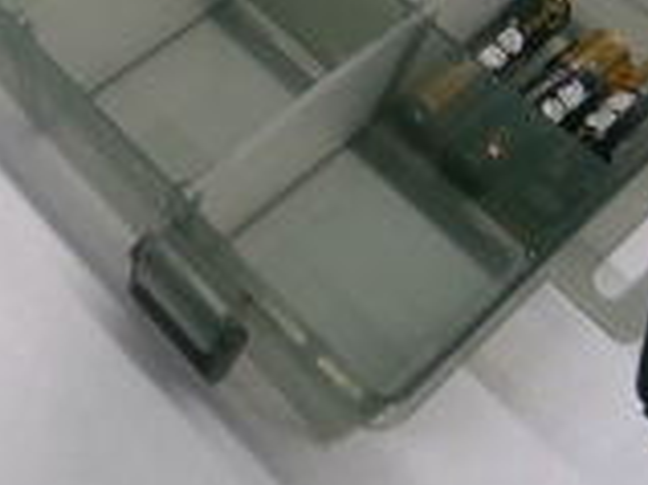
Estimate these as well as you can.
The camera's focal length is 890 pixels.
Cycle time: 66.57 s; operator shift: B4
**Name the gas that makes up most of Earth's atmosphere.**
Nitrogen makes up most of Earth's atmosphere.

**Length of the straight line joining the surface at (87, 356) and the surface at (462, 429), in centimeters? Digits only.**
7.8

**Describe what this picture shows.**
A clear, greenish-grey plastic box with dividers sits on a white surface, with a few black-and-gold batteries in one section and an empty compartment in front.

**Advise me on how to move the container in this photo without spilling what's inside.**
Keep it level and lift gently.

**Estimate depth: the box seen at (173, 26). Report lengths in centimeters. Digits only.**
21.1

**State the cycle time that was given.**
The cycle time is 66.57 s.

